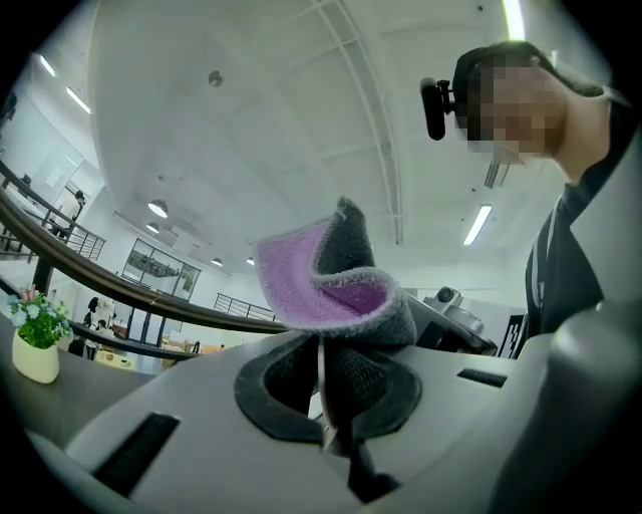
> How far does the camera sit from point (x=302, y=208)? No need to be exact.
about 3.87 metres
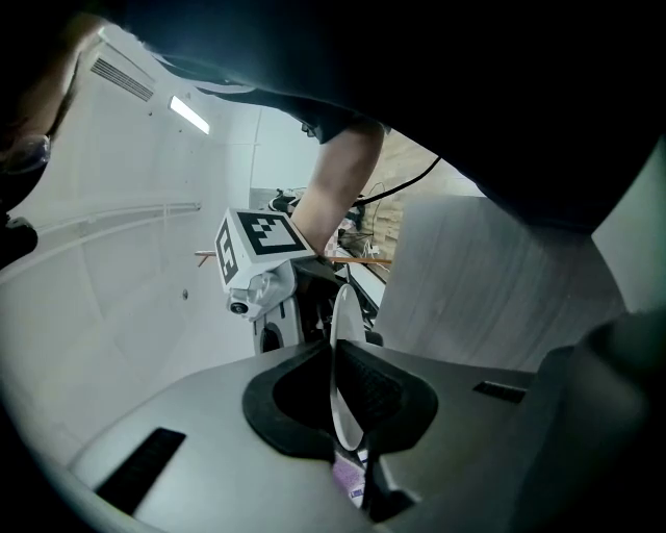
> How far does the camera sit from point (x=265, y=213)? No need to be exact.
about 0.14 metres
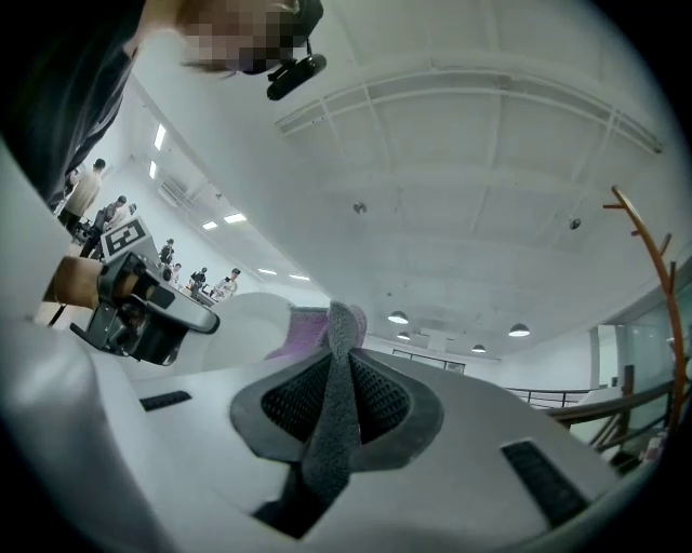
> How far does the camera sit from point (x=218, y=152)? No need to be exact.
about 1.42 metres
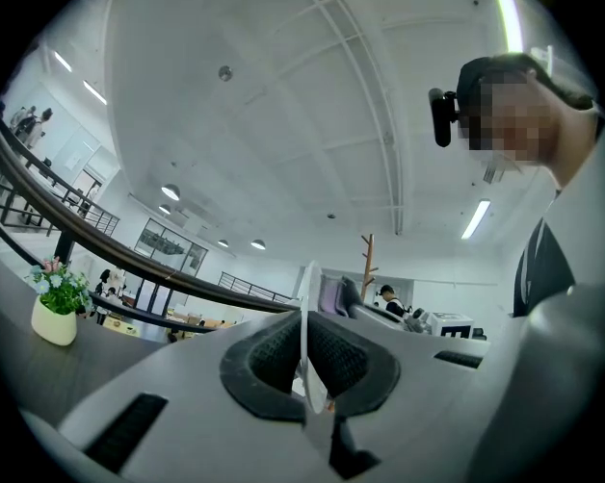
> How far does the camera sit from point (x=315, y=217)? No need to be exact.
about 4.69 metres
